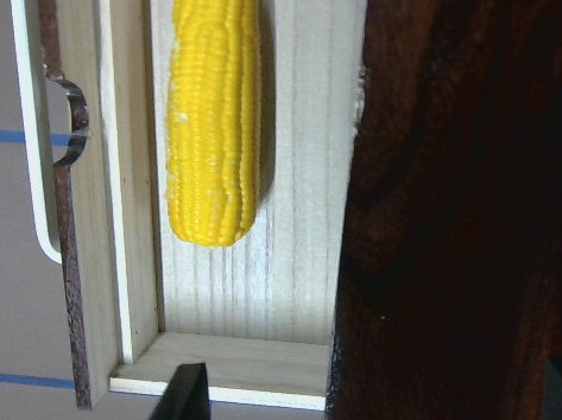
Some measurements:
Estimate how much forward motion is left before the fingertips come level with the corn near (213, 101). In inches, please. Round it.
5 inches more.
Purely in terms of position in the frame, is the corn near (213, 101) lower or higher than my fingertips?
In the frame, the corn near (213, 101) appears higher than the fingertips.
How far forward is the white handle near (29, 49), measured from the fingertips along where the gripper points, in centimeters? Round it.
The white handle near (29, 49) is 14 centimeters ahead.
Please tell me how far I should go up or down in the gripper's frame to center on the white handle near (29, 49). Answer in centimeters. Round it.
Move 11 centimeters up.
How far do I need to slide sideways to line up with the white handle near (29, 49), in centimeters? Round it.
I'd say 17 centimeters to the left.
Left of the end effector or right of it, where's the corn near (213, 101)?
Should be left.
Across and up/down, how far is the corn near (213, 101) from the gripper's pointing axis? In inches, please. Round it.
The gripper should go 3 inches to the left and 3 inches up.
